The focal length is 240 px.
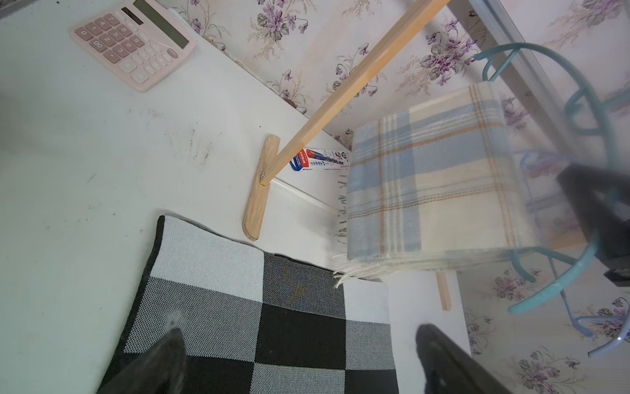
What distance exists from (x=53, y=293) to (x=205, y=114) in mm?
319

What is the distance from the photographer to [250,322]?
1.134 ft

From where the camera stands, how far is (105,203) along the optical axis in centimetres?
30.0

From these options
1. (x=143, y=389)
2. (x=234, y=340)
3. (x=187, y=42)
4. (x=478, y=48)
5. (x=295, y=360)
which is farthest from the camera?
(x=478, y=48)

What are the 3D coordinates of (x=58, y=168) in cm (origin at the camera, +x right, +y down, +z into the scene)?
(-31.3, -3.2, 28.3)

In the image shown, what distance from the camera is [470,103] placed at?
0.376m

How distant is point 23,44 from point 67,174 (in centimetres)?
18.6

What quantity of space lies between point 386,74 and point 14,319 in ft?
2.253

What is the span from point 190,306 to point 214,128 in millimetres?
286

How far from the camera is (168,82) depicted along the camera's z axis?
0.423 meters

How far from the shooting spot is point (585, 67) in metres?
0.520

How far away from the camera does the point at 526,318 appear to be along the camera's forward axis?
2.316 feet

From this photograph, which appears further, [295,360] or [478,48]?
[478,48]

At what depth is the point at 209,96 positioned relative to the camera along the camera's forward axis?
466 millimetres

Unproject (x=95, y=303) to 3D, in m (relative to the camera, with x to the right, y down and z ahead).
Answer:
(-0.244, 0.111, 0.259)

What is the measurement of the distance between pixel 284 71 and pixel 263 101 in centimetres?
9.7

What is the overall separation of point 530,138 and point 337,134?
19.26 inches

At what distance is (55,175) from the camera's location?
0.916 feet

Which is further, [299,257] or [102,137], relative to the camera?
[299,257]

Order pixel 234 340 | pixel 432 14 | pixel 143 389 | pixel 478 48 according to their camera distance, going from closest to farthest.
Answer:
pixel 143 389
pixel 432 14
pixel 234 340
pixel 478 48

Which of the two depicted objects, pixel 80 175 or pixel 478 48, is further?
pixel 478 48

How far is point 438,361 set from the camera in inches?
3.29

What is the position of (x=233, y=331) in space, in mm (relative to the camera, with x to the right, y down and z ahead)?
(-111, 172, 328)
